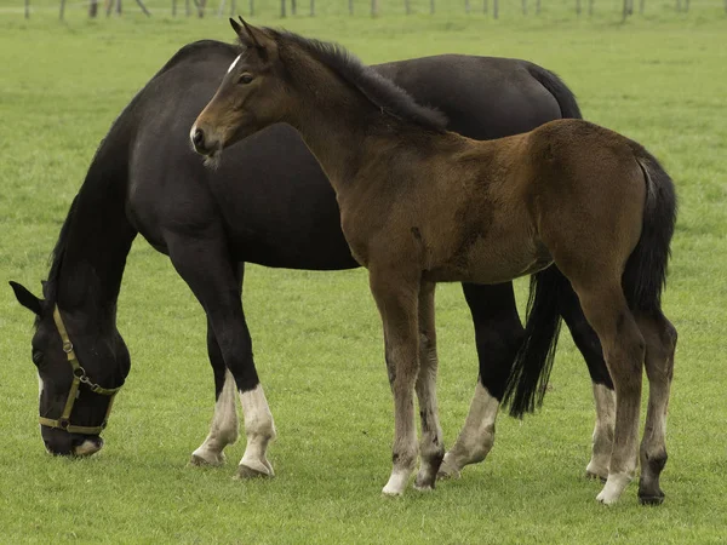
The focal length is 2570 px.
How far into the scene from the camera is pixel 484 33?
7275 centimetres

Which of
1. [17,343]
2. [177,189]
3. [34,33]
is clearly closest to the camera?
[177,189]

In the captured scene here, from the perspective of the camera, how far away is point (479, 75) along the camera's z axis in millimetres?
14555

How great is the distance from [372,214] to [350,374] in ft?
23.8

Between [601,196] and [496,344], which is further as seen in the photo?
[496,344]

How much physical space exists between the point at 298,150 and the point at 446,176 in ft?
7.16

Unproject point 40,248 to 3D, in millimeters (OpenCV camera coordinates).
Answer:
(-3548, -260, 28234)

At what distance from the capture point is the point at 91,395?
15.1 m

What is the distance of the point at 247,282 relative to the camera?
26000mm

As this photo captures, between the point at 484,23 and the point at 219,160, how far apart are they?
217 feet

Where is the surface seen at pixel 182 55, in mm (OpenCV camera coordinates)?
(-1078, -1295, 15297)

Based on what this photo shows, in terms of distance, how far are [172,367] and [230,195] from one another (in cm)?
588

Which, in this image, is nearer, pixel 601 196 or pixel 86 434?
pixel 601 196

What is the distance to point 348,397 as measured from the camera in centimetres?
1839

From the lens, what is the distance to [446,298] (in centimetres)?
2484

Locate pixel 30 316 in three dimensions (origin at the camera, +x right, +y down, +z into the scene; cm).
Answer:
(-301, 40, 2325)

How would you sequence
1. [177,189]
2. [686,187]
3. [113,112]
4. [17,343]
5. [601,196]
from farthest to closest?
1. [113,112]
2. [686,187]
3. [17,343]
4. [177,189]
5. [601,196]

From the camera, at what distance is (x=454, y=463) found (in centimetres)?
1412

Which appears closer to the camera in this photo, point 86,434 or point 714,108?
point 86,434

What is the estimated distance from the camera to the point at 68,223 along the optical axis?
1530 cm

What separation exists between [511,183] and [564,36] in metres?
59.8

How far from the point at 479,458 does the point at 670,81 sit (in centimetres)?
3871

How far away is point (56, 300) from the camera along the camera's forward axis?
15281 millimetres
